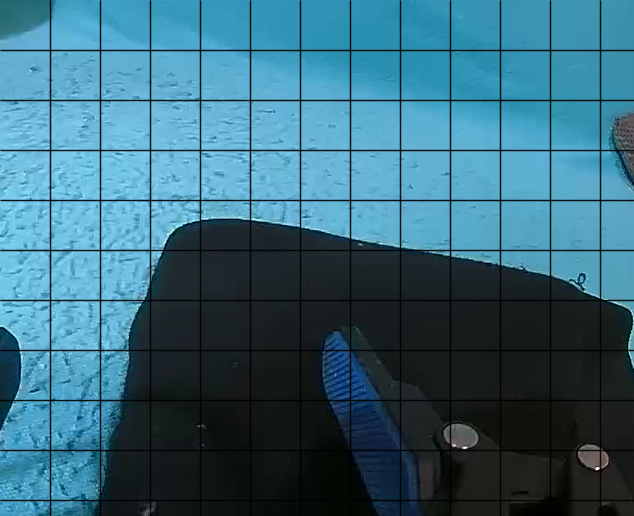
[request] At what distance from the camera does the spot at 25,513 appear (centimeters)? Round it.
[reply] 11
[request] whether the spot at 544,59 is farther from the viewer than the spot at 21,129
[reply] Yes
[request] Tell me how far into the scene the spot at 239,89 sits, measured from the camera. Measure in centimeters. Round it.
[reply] 44
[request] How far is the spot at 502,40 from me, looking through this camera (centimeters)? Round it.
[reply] 59
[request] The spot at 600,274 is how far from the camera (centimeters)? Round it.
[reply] 37
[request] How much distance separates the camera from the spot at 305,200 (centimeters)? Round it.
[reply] 31
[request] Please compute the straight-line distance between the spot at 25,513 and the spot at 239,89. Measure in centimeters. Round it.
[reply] 40
